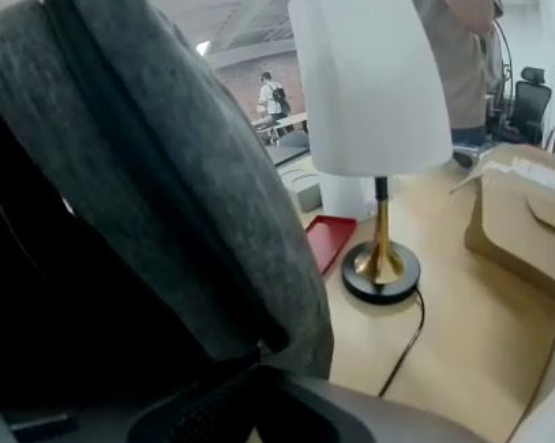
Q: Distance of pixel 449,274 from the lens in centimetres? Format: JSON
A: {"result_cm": 28.1}
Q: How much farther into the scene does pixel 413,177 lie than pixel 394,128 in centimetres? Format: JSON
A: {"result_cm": 40.6}
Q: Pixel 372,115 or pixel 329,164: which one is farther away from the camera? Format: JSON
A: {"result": "pixel 329,164"}
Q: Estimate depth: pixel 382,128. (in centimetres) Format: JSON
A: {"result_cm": 16.1}
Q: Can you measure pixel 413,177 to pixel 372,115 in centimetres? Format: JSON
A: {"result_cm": 52.1}
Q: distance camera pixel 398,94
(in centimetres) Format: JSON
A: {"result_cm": 14.7}
